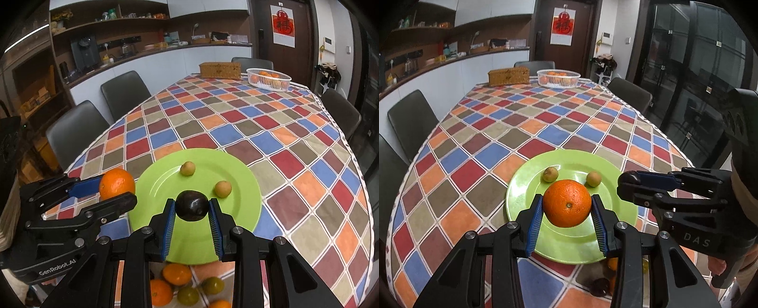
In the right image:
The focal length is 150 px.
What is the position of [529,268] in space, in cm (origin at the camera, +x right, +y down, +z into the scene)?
(-5.1, 14.6, 15.4)

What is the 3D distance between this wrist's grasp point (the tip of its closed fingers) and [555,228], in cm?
9.6

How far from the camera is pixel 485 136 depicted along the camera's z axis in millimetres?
351

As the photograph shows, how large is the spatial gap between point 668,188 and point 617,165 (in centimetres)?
19.8

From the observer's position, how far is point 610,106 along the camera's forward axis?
24.28 inches

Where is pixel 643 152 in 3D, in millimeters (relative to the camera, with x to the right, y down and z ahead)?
(221, -23, 379)

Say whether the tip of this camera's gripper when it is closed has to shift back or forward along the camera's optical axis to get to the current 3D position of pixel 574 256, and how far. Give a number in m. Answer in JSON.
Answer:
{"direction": "forward", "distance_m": 0.029}

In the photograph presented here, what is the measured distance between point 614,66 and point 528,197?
220.8cm

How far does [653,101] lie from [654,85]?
20.4cm

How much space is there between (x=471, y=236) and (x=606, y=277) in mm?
187

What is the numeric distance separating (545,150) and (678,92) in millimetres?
1479

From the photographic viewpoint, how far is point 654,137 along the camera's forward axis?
467 millimetres

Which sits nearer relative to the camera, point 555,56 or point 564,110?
point 564,110

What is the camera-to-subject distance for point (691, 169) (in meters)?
0.127

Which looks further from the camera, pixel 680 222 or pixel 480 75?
pixel 480 75

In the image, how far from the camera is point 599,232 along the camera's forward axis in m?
0.084

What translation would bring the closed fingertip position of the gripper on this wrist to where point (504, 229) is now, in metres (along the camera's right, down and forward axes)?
(-0.036, 0.005, -0.058)

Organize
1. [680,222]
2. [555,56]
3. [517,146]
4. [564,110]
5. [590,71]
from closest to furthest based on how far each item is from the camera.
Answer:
1. [680,222]
2. [517,146]
3. [564,110]
4. [555,56]
5. [590,71]

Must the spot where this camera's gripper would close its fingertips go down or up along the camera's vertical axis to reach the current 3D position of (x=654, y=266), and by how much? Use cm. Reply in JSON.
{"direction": "down", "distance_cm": 2.1}

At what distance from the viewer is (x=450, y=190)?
0.712 ft

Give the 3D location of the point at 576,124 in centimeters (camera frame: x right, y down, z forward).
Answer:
(2.7, -11.1, 44.0)

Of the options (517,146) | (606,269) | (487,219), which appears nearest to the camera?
(606,269)

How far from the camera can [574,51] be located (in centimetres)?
186.9

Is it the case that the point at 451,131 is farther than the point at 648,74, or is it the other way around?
the point at 648,74

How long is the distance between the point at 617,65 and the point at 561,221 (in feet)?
7.599

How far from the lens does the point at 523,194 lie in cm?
22.5

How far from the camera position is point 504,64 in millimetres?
1401
